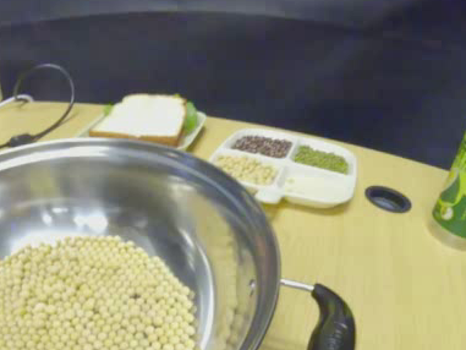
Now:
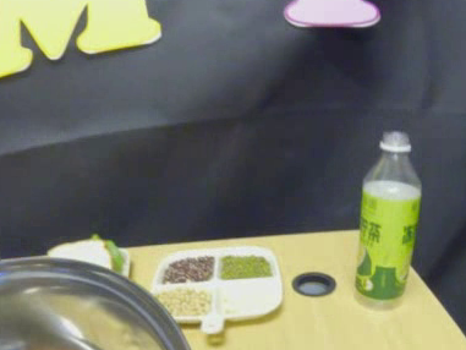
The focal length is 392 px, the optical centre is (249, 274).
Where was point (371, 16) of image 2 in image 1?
out of view
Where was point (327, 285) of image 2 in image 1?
[401, 205]
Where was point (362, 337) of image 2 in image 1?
[423, 263]
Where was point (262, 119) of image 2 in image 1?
[384, 39]
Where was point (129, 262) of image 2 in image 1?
[202, 125]
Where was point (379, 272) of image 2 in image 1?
[464, 202]
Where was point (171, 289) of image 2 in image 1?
[238, 155]
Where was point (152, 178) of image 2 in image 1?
[254, 66]
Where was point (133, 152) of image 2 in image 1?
[243, 37]
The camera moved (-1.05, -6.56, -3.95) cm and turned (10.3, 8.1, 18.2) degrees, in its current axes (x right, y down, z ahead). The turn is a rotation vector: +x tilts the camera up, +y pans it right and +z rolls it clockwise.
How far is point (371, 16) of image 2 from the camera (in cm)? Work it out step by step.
In image 1: out of view, so can't triangulate
Estimated depth ~ 50.8 cm
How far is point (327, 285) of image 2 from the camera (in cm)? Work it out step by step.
In image 1: (401, 205)
Lens distortion: too large to triangulate
Estimated depth ~ 47.3 cm
